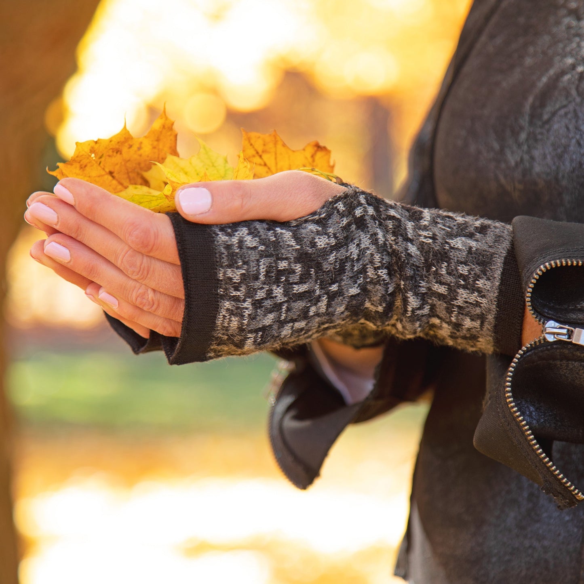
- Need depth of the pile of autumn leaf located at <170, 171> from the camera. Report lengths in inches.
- Maybe 20.1 inches.
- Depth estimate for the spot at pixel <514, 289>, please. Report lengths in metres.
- Around 0.500 metres.
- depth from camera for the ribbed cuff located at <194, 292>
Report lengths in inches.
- 18.0 inches, roughly.
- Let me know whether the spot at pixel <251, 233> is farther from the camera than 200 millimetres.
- Yes
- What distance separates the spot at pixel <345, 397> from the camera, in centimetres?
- Its depth is about 67.9 centimetres.
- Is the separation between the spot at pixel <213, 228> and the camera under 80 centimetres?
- Yes
